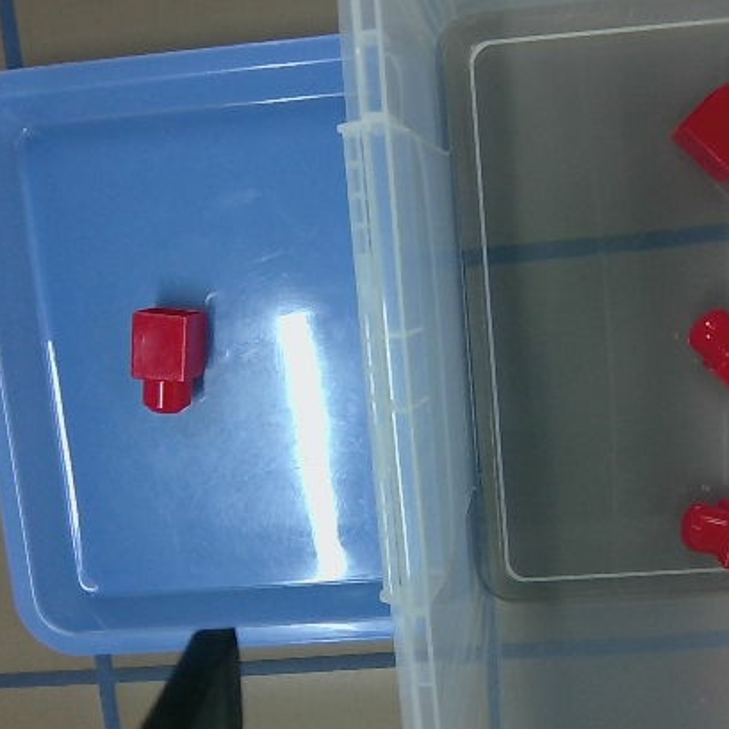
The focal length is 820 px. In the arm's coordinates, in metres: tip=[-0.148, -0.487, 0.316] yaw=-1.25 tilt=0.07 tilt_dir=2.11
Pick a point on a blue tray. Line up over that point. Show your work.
Blue tray: pixel (163, 180)
Where the gripper would land: (484, 378)
Offset right in the image ≈ -0.184 m
Offset up in the image ≈ 0.115 m
Image right, in the arm's axes = (cos(yaw), sin(yaw)) = (cos(-1.25), sin(-1.25)) = (0.315, -0.949)
Image up, in the arm's axes = (-sin(yaw), cos(yaw)) = (0.949, 0.315)
Move = offset right × image right + offset up × image up = -0.184 × (0.315, -0.949) + 0.115 × (0.949, 0.315) = (0.051, 0.211) m
Goal = tip + move = (-0.148, -0.487) + (0.051, 0.211) = (-0.097, -0.276) m
Distance to move = √(0.051² + 0.211²) = 0.217 m
Lined up already (within 0.02 m)? 0.217 ≥ 0.02, so no
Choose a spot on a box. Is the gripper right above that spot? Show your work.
Box: pixel (544, 245)
Where the gripper would land: (484, 378)
Offset right in the image ≈ 0.033 m
Offset up in the image ≈ 0.075 m
Image right, in the arm's axes = (cos(yaw), sin(yaw)) = (cos(-1.25), sin(-1.25)) = (0.315, -0.949)
Image up, in the arm's axes = (-sin(yaw), cos(yaw)) = (0.949, 0.315)
Move = offset right × image right + offset up × image up = 0.033 × (0.315, -0.949) + 0.075 × (0.949, 0.315) = (0.082, -0.008) m
Goal = tip + move = (-0.148, -0.487) + (0.082, -0.008) = (-0.066, -0.495) m
Distance to move = √(0.082² + (-0.008)²) = 0.082 m
Lined up (within 0.02 m)? 0.082 ≥ 0.02, so no
